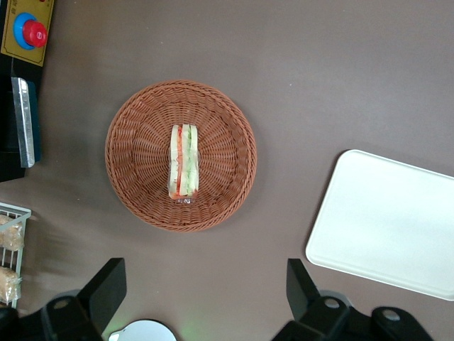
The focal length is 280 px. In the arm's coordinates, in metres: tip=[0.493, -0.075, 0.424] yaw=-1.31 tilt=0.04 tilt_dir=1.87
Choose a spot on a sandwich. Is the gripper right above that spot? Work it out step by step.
Sandwich: pixel (183, 160)
Where the gripper would land: (230, 166)
Gap right in the picture: about -0.083 m
Gap up in the picture: about 0.020 m
Picture right, in the arm's axes = (cos(yaw), sin(yaw)) = (cos(-1.31), sin(-1.31)) = (0.258, -0.966)
Picture up, in the arm's axes = (-sin(yaw), cos(yaw)) = (0.966, 0.258)
Move = gap right * picture right + gap up * picture up = -0.083 * (0.258, -0.966) + 0.020 * (0.966, 0.258) = (-0.002, 0.085) m
Goal = tip + move = (0.493, -0.075) + (-0.002, 0.085) = (0.491, 0.010) m
Distance to move = sqrt((-0.002)^2 + 0.085^2) = 0.085 m
Lined up (within 0.02 m)? 0.085 >= 0.02, so no
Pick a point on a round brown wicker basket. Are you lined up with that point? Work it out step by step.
Round brown wicker basket: pixel (128, 171)
Where the gripper would land: (230, 166)
Gap right in the picture: about -0.209 m
Gap up in the picture: about -0.009 m
Picture right, in the arm's axes = (cos(yaw), sin(yaw)) = (cos(-1.31), sin(-1.31)) = (0.258, -0.966)
Picture up, in the arm's axes = (-sin(yaw), cos(yaw)) = (0.966, 0.258)
Move = gap right * picture right + gap up * picture up = -0.209 * (0.258, -0.966) + (-0.009) * (0.966, 0.258) = (-0.063, 0.200) m
Goal = tip + move = (0.493, -0.075) + (-0.063, 0.200) = (0.430, 0.125) m
Distance to move = sqrt((-0.063)^2 + 0.200^2) = 0.210 m
Lined up (within 0.02 m)? 0.210 >= 0.02, so no
